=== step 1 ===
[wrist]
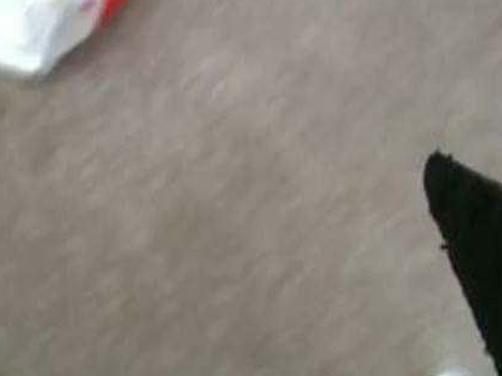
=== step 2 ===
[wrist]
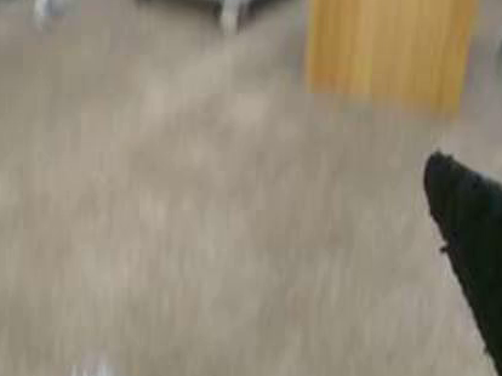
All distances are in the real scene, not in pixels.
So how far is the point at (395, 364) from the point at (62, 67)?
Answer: 74.1 centimeters.
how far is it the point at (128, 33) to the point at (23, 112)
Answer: 32.0 centimeters.
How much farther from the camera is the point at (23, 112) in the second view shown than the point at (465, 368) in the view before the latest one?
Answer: 65.5 centimeters.
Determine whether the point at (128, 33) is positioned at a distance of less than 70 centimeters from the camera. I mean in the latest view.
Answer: No.
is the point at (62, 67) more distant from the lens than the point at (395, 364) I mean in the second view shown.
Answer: Yes.
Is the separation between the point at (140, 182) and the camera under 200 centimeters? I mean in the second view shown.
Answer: Yes.
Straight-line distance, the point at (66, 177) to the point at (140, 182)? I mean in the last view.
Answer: 10.5 centimeters.
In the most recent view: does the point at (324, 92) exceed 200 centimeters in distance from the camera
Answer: No.
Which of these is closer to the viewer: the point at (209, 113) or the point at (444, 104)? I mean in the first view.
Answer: The point at (209, 113).
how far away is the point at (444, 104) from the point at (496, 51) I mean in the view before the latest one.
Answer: 5.7 centimeters.
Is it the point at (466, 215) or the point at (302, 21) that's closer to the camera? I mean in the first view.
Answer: The point at (466, 215).
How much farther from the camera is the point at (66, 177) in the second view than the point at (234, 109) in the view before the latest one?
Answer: 49.0 centimeters.
